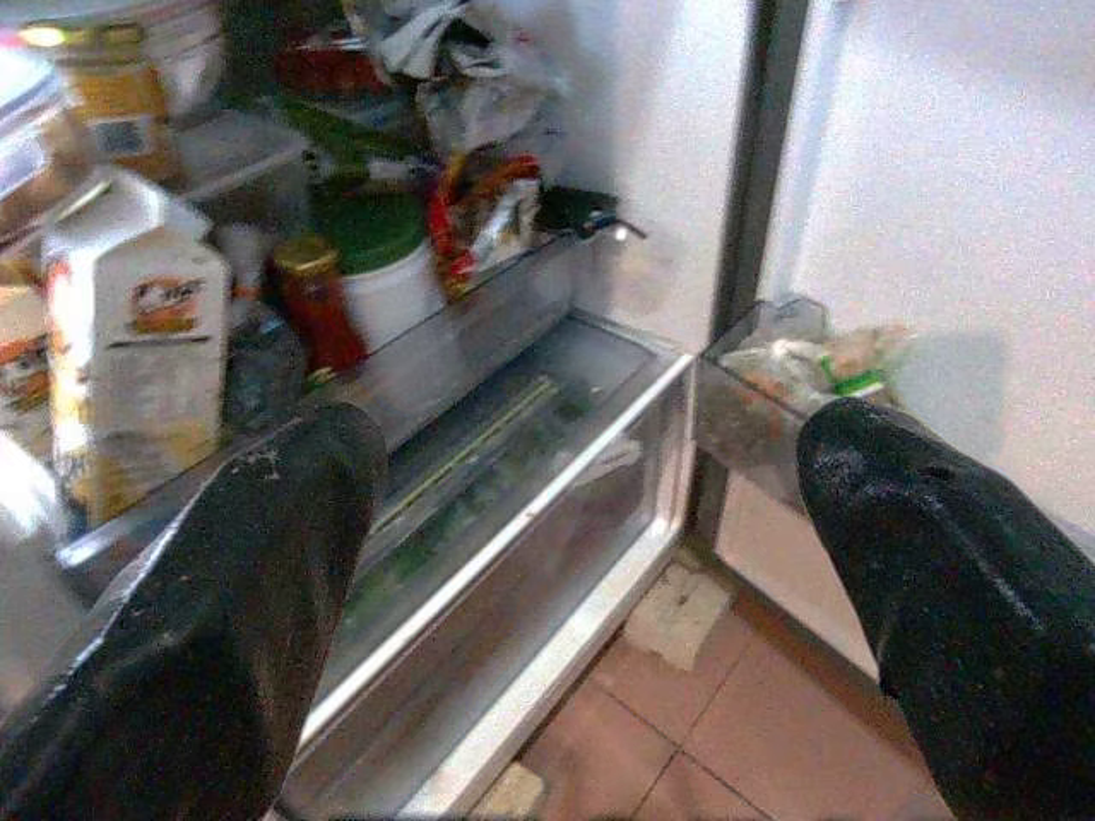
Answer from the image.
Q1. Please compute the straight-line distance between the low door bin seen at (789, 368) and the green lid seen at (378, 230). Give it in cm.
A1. 30.7 centimeters

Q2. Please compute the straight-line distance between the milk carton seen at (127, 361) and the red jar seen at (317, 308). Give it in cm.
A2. 12.5 centimeters

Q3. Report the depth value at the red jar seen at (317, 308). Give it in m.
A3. 0.474 meters

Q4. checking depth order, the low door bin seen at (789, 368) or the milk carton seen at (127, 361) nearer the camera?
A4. The milk carton

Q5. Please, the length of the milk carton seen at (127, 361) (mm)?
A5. 184 millimeters

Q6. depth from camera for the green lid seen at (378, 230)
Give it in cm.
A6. 50.5 centimeters

